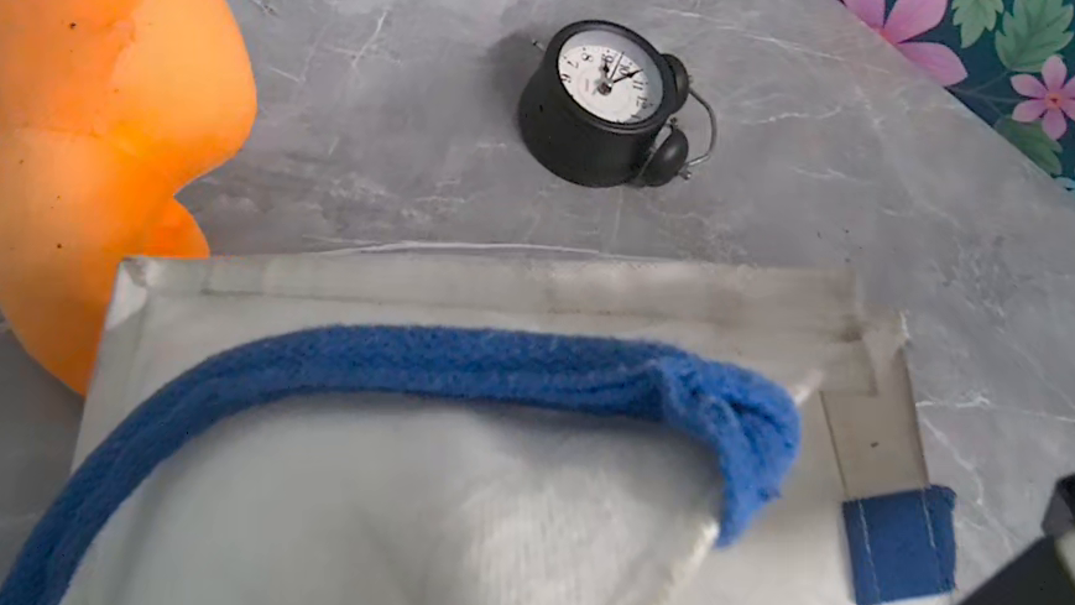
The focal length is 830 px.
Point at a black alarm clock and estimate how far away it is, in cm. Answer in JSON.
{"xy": [609, 89], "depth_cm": 48.8}
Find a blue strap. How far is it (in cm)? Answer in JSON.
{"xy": [568, 373], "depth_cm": 11.5}
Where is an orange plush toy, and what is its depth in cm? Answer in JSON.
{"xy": [107, 43], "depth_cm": 35.6}
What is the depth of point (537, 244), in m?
0.47
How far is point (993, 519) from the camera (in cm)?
45.4
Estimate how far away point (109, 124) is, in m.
0.36
